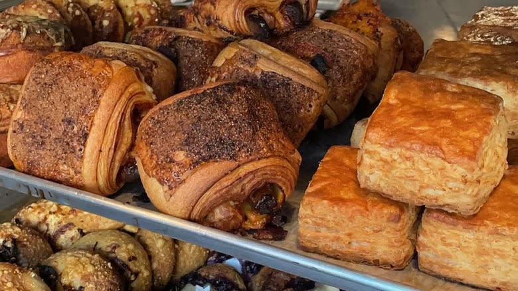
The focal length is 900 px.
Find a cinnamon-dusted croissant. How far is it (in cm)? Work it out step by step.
Position in the image: (216, 157)
Opposite edges: (138, 133), (296, 181)
Apparent span = sqrt((296 - 138)**2 + (181 - 133)**2) = 165 px
Actual span ~ 10.3 cm
Distance = focal length * actual span / apparent span = 900 * 10.3 / 165 = 56.2 cm
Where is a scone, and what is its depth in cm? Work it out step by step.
Position in the image: (435, 145)
Opposite edges: (362, 139), (507, 149)
Apparent span = sqrt((507 - 362)**2 + (149 - 139)**2) = 145 px
Actual span ~ 8.1 cm
Distance = focal length * actual span / apparent span = 900 * 8.1 / 145 = 50.3 cm
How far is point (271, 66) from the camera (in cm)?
61.4
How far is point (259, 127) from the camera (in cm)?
56.3
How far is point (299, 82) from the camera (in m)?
0.61
